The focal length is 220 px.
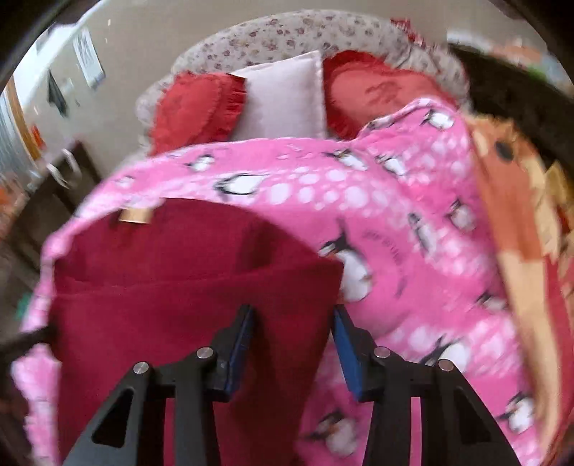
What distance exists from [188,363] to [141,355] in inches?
3.87

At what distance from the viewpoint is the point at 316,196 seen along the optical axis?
0.565 feet

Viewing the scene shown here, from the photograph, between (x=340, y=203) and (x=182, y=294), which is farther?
(x=340, y=203)

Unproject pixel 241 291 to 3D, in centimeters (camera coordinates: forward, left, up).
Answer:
(13.1, 2.8, -2.4)

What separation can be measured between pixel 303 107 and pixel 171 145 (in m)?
0.393

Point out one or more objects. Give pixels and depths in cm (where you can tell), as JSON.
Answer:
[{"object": "label", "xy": [134, 215], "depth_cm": 20.8}, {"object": "orange patterned cloth", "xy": [513, 251]}]

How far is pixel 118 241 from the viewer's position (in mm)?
199

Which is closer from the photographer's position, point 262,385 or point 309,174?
point 262,385

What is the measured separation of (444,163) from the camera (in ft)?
0.681

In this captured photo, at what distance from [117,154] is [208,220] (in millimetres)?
1626

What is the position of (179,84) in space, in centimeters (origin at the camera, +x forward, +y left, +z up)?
(50.4, 36.2, 56.1)

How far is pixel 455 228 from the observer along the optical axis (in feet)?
0.703

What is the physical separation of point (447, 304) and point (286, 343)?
152 millimetres

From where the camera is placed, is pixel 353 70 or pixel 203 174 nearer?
pixel 203 174

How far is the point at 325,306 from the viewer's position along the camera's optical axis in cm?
12.3

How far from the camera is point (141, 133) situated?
712mm

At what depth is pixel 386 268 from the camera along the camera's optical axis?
146 mm

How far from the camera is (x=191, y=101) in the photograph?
1.538ft
